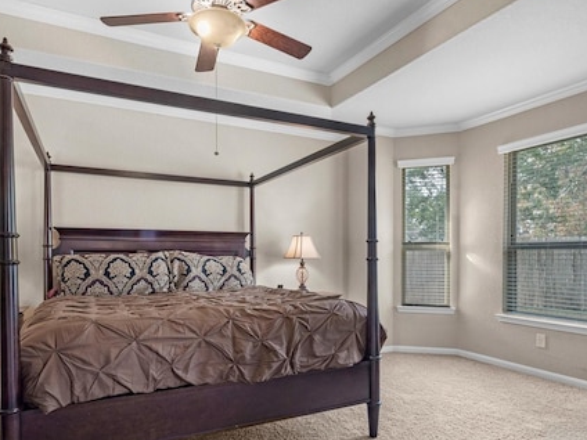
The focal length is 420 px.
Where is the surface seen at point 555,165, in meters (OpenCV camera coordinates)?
(2.38, -0.48, 3.89)

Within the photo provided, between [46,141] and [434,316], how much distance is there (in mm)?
4281

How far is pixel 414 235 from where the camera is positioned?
4890 millimetres

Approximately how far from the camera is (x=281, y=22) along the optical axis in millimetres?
3296

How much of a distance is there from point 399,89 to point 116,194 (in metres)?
2.73

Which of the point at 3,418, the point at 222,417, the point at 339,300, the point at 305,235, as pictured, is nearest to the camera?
the point at 3,418

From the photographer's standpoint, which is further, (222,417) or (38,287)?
(38,287)

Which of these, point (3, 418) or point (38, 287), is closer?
point (3, 418)

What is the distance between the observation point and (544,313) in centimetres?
391

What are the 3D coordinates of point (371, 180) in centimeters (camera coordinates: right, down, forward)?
(47, -23, 259)

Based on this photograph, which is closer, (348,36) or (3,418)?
(3,418)

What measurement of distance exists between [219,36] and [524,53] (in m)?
2.22

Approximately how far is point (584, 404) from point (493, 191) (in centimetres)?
211

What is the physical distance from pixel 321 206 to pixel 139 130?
6.96 feet

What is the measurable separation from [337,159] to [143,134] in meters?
2.20

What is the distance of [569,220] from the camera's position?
3740 millimetres

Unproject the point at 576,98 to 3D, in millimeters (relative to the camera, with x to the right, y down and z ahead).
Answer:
(2435, -1029, 3739)

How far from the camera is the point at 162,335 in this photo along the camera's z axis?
1882 mm

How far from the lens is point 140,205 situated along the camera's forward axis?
4.03 meters

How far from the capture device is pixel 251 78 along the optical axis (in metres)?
3.85

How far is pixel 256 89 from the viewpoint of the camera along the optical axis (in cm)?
386

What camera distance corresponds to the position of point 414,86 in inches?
146

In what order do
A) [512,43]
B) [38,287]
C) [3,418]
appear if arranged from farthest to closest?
[38,287], [512,43], [3,418]
